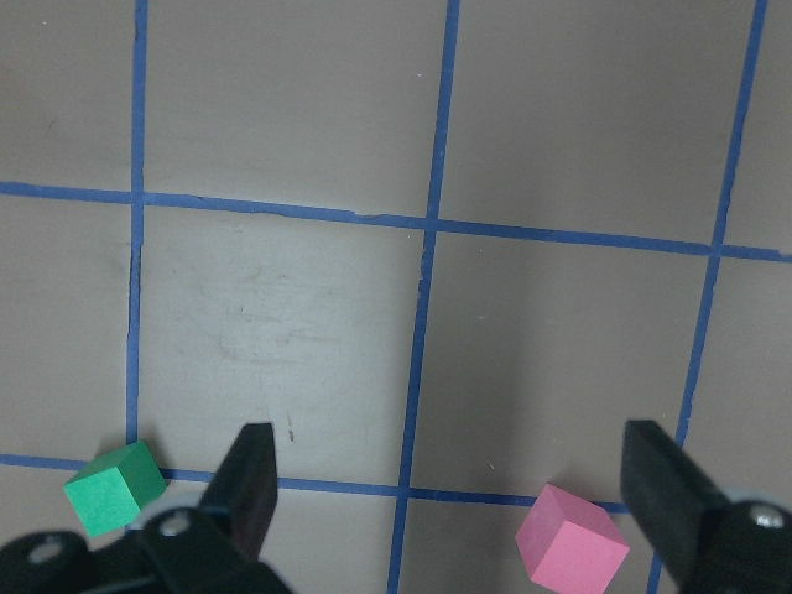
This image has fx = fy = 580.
### What's the distance from the claw tips to the pink cube @ [573, 547], in inches?
14.4

### depth from camera for the green cube @ [114, 488]
Measure in inches.
17.7

### What's the planar correction from the current tool axis to the green cube @ [114, 488], in inches? Count left and up as positive.
(+9.6, -6.7)

